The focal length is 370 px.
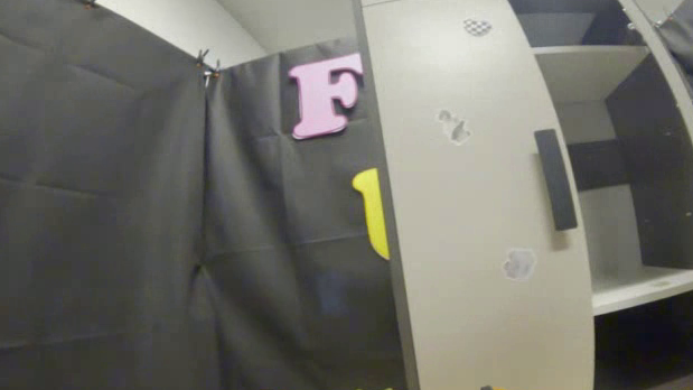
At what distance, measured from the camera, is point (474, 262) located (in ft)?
1.51

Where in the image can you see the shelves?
(648, 286)

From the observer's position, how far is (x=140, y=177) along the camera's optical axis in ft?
3.02

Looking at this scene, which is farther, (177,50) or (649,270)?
(177,50)

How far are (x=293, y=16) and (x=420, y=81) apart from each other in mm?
2344

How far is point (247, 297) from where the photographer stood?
110.6cm

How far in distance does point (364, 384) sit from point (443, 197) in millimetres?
872

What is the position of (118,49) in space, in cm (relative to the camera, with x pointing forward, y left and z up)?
(88.0, 72.7, 53.1)

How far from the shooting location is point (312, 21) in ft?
8.13

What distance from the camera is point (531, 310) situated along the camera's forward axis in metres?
0.42

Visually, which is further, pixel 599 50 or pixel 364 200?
pixel 364 200

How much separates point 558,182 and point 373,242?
0.70m

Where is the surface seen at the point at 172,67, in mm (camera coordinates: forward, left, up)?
(1113, 628, 526)

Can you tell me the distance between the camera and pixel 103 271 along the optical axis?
2.426 feet

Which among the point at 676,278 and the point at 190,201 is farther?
the point at 190,201

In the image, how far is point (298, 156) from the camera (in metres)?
1.16

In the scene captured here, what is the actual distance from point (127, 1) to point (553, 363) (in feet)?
6.71

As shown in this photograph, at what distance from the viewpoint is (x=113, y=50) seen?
86.2cm
